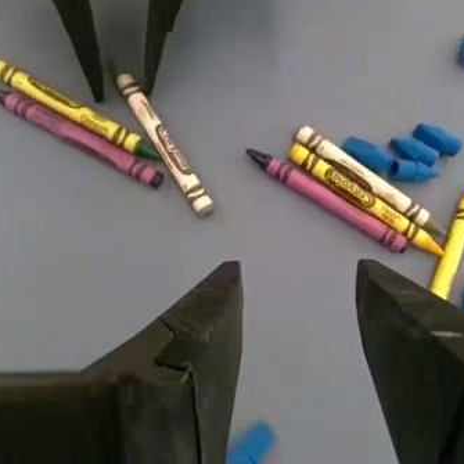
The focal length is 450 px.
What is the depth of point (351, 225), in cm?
22.1
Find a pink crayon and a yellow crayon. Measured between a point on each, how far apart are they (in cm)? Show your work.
Pink crayon: at (15, 103), depth ≈ 20.7 cm
Yellow crayon: at (338, 182), depth ≈ 21.9 cm
Gap across the image ≈ 15.5 cm
Depth gap = 21.9 - 20.7 = 1.2 cm
Distance = √(gap across the image² + depth gap²) = √(15.5² + 1.2²) = 15.5 cm
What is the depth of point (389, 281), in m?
0.092
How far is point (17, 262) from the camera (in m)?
0.195
